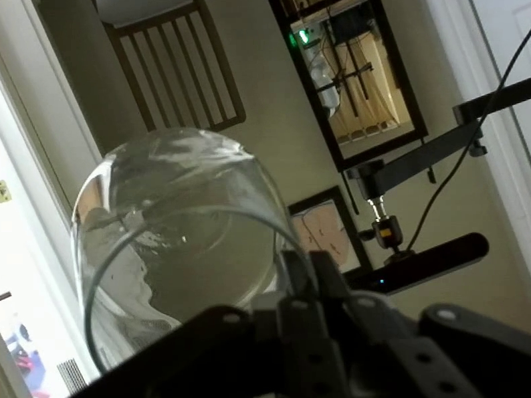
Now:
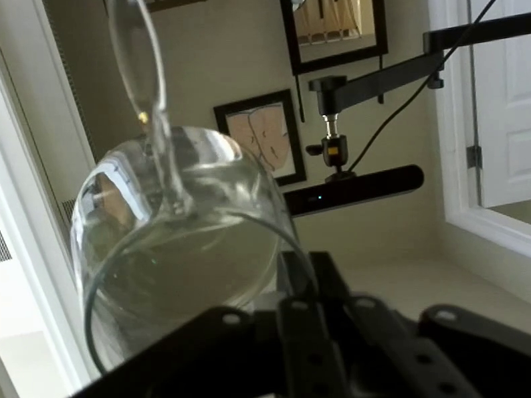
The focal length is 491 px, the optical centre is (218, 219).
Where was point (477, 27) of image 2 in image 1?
[505, 90]
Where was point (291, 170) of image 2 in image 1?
[356, 264]
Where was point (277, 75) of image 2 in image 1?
[323, 175]
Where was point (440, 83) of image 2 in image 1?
[483, 150]
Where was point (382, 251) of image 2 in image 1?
hidden
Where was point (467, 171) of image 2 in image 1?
out of view
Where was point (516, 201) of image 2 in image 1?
out of view
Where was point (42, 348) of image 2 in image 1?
out of view
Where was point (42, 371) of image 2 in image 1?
out of view
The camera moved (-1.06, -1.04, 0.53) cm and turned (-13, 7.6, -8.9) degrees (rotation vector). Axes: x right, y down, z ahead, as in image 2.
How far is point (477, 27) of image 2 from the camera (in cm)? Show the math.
Match in image 1: (505, 90)
Lens distortion: small
Corrected for the turn = (505, 90) rotated by (13, -7.6, 8.9) degrees = (466, 19)
Parallax in x = 466 - 477 = -11 px
Pixels from centre = 466 - 218 = 248 px
Depth = (focal length · move right - pixels from centre · move ahead) / parallax = (491 · (-1.06) - 248 · 0.53) / (-11) = (-520.46 - 131.44) / (-11) = -651.9 / (-11) = 59.3 cm
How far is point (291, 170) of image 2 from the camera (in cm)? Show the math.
Match in image 1: (356, 264)
Lens distortion: small
Corrected for the turn = (356, 264) rotated by (13, -7.6, 8.9) degrees = (288, 168)
Parallax in x = 288 - 291 = -3 px, too small to triangulate
Depth ≈ 198.1 cm
